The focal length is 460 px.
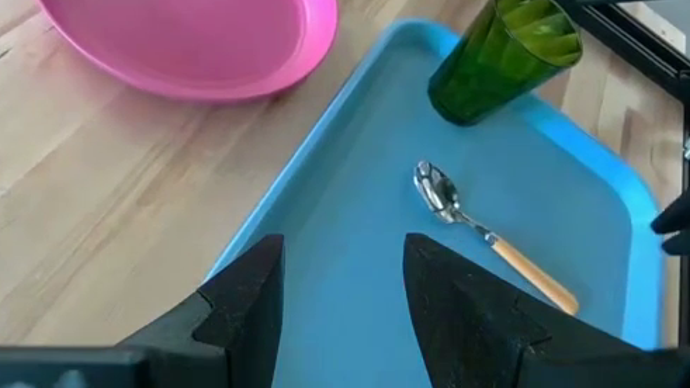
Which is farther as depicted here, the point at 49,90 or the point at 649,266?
the point at 649,266

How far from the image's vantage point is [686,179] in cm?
60.5

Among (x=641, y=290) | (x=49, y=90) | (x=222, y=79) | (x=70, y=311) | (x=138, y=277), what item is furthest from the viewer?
(x=641, y=290)

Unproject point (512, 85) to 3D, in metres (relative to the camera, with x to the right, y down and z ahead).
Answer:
(0.143, -0.094, 0.400)

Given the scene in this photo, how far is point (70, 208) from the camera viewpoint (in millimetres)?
281

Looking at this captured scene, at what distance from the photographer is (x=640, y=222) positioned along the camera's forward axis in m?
0.51

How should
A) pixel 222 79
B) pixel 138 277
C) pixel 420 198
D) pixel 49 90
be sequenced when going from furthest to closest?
1. pixel 420 198
2. pixel 222 79
3. pixel 49 90
4. pixel 138 277

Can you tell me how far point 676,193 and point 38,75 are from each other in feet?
2.25

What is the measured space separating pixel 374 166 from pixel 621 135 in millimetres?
369

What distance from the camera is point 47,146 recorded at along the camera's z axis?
289 mm

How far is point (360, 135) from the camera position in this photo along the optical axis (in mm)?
405

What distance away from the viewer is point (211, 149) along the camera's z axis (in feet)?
1.11

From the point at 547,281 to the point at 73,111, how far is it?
41.0cm

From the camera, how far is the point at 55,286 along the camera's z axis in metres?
0.26

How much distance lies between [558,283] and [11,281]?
429 mm

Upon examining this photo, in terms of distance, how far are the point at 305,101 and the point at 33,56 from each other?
212 mm

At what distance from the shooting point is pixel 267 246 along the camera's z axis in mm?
97

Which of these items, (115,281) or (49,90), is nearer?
(115,281)

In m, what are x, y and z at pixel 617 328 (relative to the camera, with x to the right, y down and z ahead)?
(0.249, 0.123, 0.441)

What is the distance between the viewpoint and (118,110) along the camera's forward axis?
0.32 meters

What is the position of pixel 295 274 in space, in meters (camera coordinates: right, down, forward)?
(-0.036, 0.058, 0.328)

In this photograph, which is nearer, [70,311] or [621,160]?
[70,311]

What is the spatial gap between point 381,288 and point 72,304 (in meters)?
0.21
